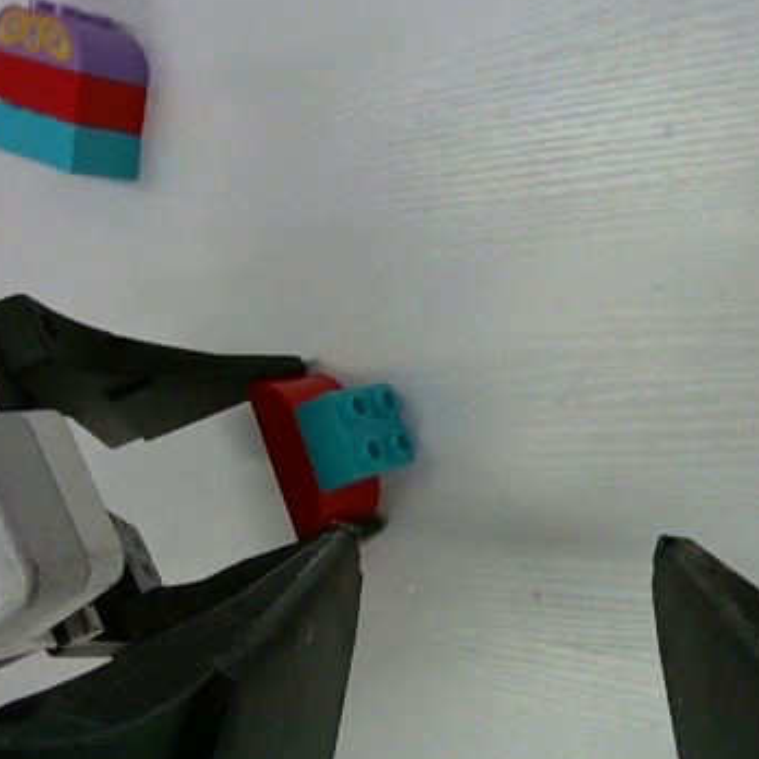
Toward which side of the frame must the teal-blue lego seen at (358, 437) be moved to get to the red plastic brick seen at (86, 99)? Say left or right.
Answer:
Left
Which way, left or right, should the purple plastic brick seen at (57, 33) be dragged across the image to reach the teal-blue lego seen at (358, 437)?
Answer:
Right
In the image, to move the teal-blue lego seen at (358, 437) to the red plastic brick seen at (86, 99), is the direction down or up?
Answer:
Up
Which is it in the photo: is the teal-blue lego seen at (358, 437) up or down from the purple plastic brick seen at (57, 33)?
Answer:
Down
